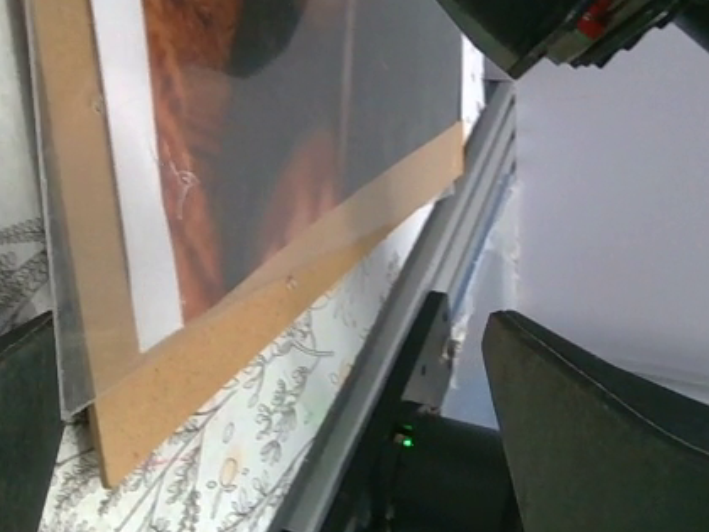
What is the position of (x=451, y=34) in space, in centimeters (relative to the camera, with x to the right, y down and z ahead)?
(4.9, -12.0, 37.6)

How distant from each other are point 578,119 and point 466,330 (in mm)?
194

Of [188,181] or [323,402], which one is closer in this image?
[188,181]

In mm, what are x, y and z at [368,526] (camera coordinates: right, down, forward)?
(5, 117, 335)

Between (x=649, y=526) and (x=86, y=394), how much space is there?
11.6 cm

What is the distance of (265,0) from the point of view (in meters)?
0.206

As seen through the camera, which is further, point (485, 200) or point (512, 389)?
point (485, 200)

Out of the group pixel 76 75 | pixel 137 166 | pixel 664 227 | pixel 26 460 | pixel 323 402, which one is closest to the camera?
pixel 26 460

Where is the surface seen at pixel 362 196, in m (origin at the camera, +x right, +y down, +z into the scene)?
(0.002, -0.028, 0.297)

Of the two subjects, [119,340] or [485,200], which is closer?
[119,340]

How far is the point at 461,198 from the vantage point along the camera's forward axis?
45.7 cm

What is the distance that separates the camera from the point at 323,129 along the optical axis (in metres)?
0.254

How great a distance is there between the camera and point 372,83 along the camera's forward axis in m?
0.291

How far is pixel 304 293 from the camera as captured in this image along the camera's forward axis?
257 millimetres

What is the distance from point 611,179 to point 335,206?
1.246 feet

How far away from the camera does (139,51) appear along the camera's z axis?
0.158m

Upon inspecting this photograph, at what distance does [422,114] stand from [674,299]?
386 millimetres

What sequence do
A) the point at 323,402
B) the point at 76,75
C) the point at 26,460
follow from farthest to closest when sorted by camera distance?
the point at 323,402 → the point at 76,75 → the point at 26,460

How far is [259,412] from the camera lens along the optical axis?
9.75 inches

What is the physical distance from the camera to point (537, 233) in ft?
2.117

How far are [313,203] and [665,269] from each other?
18.07 inches

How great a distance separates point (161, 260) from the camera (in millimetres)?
174

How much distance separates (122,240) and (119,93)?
0.108ft
